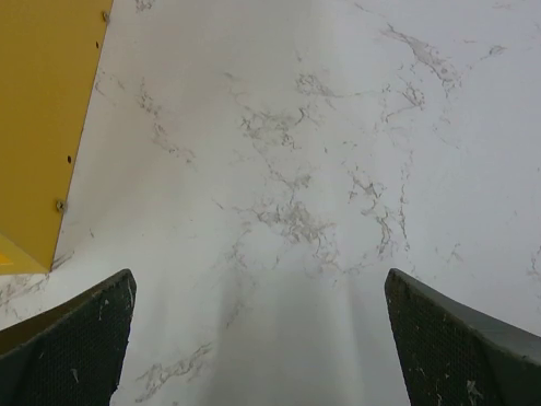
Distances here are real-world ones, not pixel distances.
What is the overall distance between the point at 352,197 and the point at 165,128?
122 mm

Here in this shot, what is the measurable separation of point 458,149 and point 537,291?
89 mm

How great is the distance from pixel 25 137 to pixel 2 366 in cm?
15.9

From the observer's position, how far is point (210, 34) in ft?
1.026

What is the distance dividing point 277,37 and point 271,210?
0.467 ft

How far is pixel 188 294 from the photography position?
209mm

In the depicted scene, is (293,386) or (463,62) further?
(463,62)

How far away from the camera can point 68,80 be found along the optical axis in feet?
0.815

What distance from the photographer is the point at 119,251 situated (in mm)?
224

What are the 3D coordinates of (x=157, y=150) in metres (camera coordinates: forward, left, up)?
(0.258, 0.068, 0.031)

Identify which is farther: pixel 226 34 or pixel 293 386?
pixel 226 34

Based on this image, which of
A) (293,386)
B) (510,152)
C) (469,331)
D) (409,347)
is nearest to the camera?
(469,331)

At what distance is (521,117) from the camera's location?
0.261 metres

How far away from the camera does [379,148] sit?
9.96 inches

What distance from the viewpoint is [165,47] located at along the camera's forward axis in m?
0.307

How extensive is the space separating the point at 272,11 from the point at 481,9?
152 millimetres

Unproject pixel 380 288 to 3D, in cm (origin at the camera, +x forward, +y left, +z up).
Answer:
(20.8, -5.4, -4.2)

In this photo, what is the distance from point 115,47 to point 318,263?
0.713 ft

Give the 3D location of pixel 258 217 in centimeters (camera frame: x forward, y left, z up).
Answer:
(23.2, 0.7, -0.8)

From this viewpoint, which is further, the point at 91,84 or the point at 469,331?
the point at 91,84

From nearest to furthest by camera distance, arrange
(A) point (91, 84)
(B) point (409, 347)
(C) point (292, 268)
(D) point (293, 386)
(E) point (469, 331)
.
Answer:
(E) point (469, 331) < (B) point (409, 347) < (D) point (293, 386) < (C) point (292, 268) < (A) point (91, 84)

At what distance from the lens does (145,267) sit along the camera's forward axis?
218 mm

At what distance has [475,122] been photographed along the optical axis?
261mm
